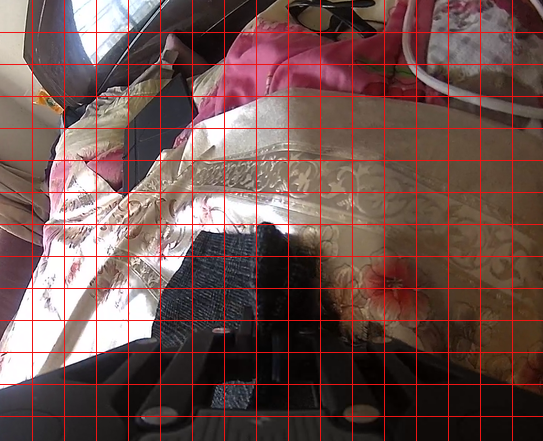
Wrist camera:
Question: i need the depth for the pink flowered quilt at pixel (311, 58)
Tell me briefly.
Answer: Roughly 19 cm.

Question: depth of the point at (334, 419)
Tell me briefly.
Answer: Somewhere near 5 cm.

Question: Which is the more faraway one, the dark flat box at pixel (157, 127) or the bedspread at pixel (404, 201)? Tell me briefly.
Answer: The dark flat box, I'd say.

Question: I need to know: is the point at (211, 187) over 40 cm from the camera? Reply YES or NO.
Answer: NO

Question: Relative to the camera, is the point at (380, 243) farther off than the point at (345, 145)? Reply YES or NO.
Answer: NO

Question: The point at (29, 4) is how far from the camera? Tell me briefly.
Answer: Depth: 71 cm.

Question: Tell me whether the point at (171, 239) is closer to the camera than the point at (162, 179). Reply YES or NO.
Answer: YES

